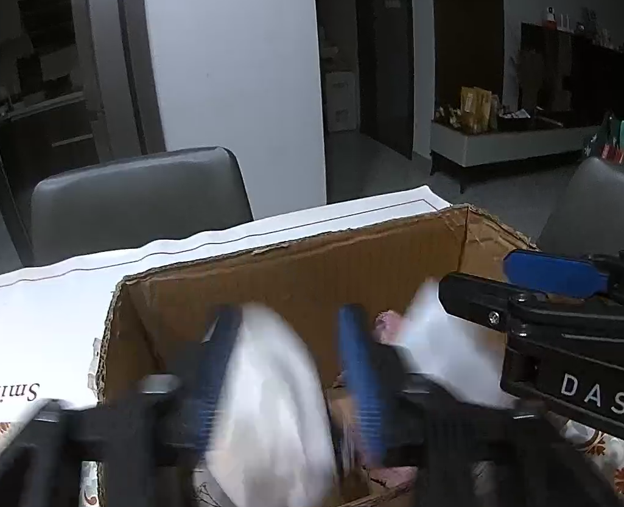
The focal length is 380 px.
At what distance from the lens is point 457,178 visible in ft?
7.596

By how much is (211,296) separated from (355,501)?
142 millimetres

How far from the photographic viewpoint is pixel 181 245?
497mm

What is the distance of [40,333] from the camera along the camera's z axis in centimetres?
34.6

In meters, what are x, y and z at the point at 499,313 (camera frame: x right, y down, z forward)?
(0.066, 0.022, 0.120)

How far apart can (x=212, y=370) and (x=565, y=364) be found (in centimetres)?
9.5

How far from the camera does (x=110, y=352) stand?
0.143 metres

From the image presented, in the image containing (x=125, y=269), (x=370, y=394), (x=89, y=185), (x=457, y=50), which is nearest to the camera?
(x=370, y=394)

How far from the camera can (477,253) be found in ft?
0.787

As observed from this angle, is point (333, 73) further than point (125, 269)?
Yes

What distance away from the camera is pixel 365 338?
0.107 m

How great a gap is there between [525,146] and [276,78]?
72.43 inches

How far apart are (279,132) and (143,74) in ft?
1.736

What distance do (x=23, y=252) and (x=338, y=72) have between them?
2.969m

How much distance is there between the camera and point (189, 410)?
80mm

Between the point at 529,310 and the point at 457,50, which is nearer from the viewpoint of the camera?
the point at 529,310

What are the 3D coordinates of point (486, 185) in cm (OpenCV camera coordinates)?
(119.0, -43.7, 231.4)

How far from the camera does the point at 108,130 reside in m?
1.263

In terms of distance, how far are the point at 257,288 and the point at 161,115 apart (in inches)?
44.68

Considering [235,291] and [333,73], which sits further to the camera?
[333,73]

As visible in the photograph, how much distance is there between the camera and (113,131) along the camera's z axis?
49.25 inches

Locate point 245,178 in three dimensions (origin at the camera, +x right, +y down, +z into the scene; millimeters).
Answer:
(-244, -277, 1347)

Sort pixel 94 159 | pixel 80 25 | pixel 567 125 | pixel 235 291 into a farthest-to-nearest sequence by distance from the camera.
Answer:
1. pixel 94 159
2. pixel 567 125
3. pixel 80 25
4. pixel 235 291
